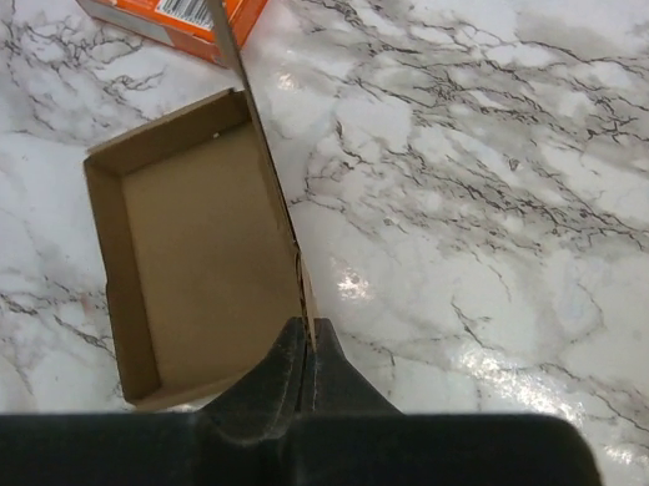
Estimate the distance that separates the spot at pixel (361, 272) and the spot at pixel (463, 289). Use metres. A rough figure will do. About 0.05m.
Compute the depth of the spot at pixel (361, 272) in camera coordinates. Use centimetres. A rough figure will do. Depth: 24cm.
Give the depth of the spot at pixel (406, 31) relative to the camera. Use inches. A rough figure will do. The spot at pixel (406, 31) sits about 11in away.
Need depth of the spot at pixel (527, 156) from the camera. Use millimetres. Around 249mm.
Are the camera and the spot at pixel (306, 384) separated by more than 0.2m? no
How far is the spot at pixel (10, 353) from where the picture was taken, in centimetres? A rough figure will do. Its depth is about 25cm.
